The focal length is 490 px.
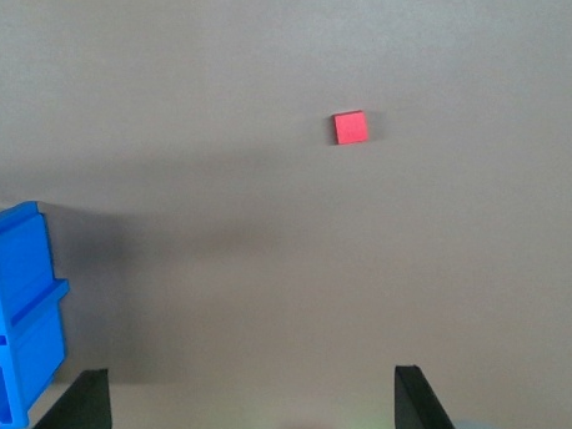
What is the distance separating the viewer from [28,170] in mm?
639

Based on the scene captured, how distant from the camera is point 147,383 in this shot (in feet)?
2.387

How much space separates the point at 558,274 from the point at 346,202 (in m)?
0.304

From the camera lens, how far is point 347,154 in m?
0.615

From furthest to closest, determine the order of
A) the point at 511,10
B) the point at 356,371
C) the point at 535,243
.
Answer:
1. the point at 356,371
2. the point at 535,243
3. the point at 511,10

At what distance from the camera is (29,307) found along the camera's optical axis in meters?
0.604

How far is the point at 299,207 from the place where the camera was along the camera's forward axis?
2.094 ft

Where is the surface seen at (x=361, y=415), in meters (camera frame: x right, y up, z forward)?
(0.113, -0.300, 0.727)

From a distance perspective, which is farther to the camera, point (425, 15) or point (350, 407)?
point (350, 407)

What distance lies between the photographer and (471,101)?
23.18 inches

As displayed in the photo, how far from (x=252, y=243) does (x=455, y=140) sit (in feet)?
0.964

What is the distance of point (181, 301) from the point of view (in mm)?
685

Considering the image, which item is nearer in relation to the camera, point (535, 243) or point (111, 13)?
point (111, 13)

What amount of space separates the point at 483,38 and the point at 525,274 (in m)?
0.316

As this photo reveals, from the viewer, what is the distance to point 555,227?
630 mm

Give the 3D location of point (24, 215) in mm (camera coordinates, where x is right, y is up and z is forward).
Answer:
(-336, -1, 617)

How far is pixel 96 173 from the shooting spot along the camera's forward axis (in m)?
0.637

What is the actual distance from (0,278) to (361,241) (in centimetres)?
43.5

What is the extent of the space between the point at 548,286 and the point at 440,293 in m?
0.146

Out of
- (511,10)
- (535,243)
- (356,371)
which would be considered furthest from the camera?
(356,371)

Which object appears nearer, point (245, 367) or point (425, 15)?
point (425, 15)

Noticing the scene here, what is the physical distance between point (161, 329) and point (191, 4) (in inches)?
17.45

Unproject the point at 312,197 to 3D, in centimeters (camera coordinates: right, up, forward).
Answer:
(3.5, 2.2, 63.4)
